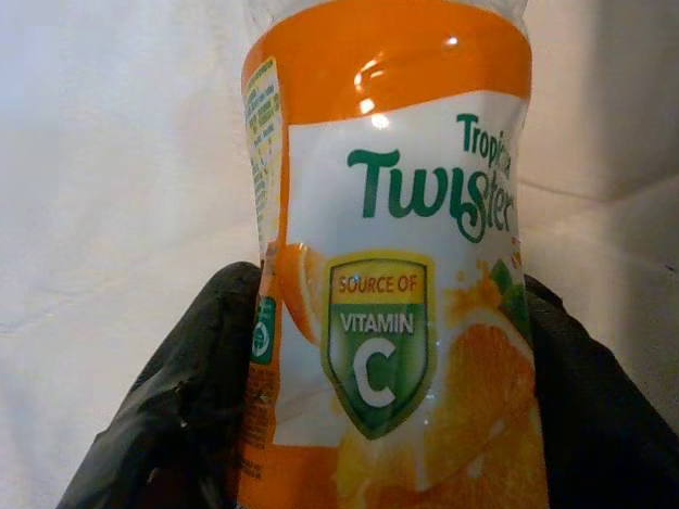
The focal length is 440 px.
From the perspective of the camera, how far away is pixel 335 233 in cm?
6.4

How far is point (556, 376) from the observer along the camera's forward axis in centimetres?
6.5

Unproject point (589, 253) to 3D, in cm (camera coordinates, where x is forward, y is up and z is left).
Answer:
(10.6, 0.0, -6.0)

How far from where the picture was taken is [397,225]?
2.46 inches

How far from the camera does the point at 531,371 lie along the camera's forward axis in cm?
6.5

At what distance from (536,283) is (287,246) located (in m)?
0.046

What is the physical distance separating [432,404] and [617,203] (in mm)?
78

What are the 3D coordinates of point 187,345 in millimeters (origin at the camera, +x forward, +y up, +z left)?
(66, -14, 23)

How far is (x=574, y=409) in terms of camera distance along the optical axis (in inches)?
2.44

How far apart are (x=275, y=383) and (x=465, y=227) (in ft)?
0.117

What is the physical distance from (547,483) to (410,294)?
0.033m

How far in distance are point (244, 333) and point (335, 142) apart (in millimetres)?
34

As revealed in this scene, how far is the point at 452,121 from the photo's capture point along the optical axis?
0.063m

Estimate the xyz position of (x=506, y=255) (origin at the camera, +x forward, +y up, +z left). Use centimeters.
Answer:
(6.7, 0.0, -2.5)

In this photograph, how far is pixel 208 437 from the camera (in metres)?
0.061

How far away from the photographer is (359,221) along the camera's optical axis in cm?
6.3

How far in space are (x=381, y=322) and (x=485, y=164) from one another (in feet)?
0.093

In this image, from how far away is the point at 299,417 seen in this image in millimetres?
61
